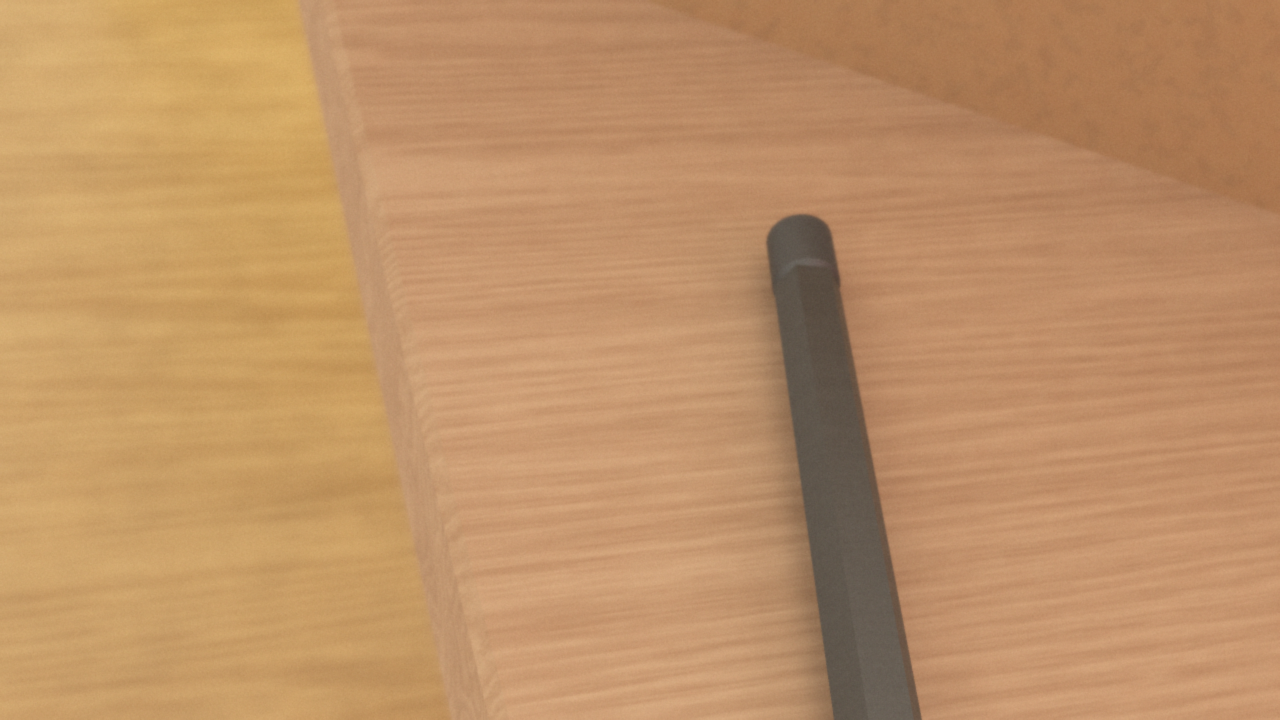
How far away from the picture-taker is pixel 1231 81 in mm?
283

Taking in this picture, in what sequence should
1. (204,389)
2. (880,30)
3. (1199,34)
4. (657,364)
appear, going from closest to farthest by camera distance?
1. (657,364)
2. (1199,34)
3. (880,30)
4. (204,389)

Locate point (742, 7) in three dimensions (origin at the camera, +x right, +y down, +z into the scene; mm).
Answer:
(20, -70, 316)

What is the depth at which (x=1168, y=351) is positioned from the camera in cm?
25.8

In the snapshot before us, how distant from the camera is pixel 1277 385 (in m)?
0.255

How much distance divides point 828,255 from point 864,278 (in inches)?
0.62

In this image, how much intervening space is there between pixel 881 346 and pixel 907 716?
80 mm

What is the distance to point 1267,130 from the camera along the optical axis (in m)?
0.285

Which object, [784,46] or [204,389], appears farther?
[204,389]

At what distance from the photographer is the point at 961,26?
29.9 centimetres

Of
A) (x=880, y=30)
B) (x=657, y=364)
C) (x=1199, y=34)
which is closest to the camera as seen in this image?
(x=657, y=364)

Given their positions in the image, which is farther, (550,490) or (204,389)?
(204,389)

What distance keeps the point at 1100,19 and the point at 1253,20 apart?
26 mm

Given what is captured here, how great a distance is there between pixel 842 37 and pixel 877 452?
110mm

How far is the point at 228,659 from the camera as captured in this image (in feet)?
3.025

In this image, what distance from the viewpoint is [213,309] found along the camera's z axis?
1.149 m

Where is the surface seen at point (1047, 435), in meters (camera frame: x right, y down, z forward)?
(0.061, 0.011, 0.239)

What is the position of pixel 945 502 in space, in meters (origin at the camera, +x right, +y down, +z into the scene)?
(0.043, 0.020, 0.226)

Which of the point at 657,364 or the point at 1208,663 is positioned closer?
the point at 1208,663

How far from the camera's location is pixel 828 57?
1.031ft

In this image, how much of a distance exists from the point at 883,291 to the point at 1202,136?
0.076 m

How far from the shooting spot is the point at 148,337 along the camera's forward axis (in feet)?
3.669

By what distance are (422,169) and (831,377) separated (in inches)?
3.35
